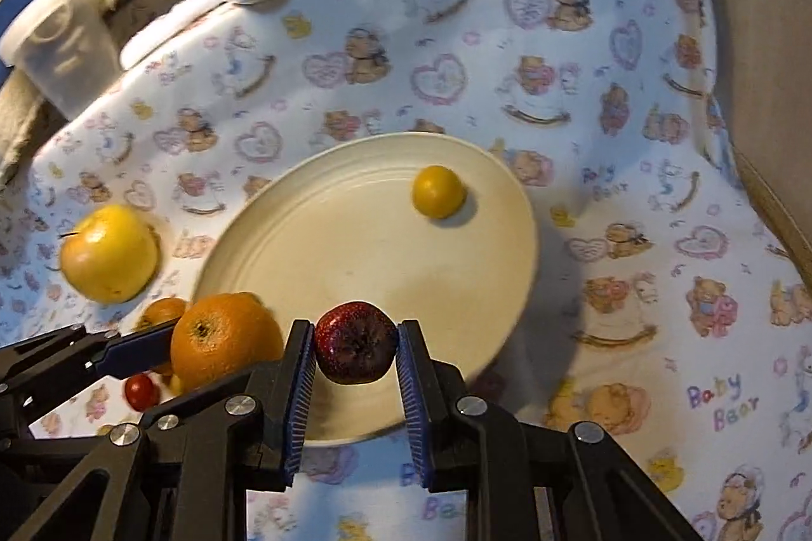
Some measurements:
(1) How much distance separates the camera from the small yellow fruit @ (438, 190), in cm? Reply in plain English.
Solution: Around 20.3 centimeters.
(2) How wide is the small yellow fruit @ (438, 190), for grasping purposes, in cm? Reply in plain English.
Solution: Around 2.9 centimeters across.
(3) Tell me: the yellow apple @ (110, 253) or the red cherry tomato, which is nearer the camera? Reply in plain English.
Solution: Should be the red cherry tomato.
(4) Please estimate how far the cream plate @ (336, 230) lies from the red cherry tomato @ (141, 394). Measure in cm. Reply in plain English.
Solution: Just about 16.2 centimeters.
